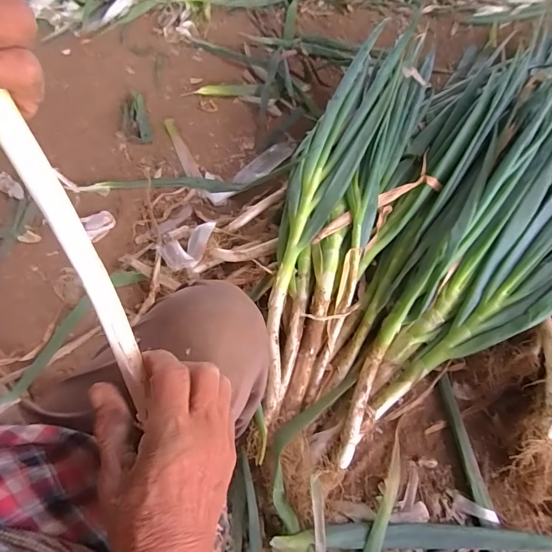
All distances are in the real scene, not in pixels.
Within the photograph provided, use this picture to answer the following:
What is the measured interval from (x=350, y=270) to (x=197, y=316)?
0.449m

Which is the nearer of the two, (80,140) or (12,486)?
(12,486)

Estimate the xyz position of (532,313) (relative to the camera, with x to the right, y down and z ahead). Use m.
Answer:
(0.423, 0.062, 0.661)

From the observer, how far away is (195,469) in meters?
0.239

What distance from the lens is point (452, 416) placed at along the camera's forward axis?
70.2cm

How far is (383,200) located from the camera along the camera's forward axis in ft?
2.505

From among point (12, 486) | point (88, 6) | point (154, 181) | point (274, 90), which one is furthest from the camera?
point (88, 6)

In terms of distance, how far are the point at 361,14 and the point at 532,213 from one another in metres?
0.869

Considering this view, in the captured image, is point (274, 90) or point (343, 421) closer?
point (343, 421)

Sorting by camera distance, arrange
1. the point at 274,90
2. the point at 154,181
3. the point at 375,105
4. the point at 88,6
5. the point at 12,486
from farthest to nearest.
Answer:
the point at 88,6 → the point at 274,90 → the point at 154,181 → the point at 375,105 → the point at 12,486

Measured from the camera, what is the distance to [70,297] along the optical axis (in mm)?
763

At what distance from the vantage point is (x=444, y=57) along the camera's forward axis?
4.019 feet

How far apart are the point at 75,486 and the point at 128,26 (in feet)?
4.044

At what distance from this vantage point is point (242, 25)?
116.8cm

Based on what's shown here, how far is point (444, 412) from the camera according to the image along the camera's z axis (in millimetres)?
709

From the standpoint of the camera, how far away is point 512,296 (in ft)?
2.263

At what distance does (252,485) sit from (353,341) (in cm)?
28.9

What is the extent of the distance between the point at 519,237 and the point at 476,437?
36.4 centimetres

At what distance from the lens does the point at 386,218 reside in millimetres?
767

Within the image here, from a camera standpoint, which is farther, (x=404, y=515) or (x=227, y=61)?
(x=227, y=61)

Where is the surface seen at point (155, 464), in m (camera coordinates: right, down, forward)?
(-0.069, 0.107, 0.228)

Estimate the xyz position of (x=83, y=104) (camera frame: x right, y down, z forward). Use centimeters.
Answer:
(-49.5, -44.1, 102.9)

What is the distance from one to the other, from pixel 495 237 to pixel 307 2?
0.943 m
